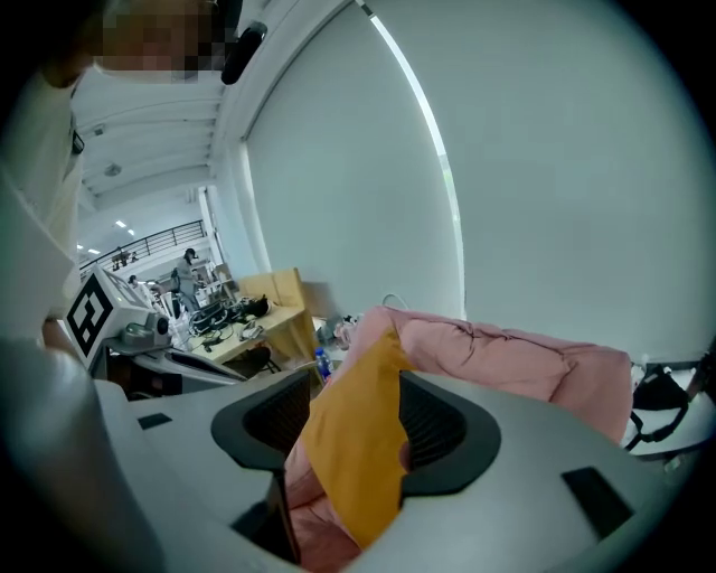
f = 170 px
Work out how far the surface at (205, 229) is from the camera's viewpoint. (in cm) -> That's 428.8cm.
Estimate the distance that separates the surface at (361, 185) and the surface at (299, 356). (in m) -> Approximately 1.303m.
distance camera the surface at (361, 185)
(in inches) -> 30.0in or so.
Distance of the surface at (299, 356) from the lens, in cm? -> I'd say 130.1cm.
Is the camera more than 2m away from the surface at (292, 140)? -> no
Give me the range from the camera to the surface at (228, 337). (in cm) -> 84.4cm.
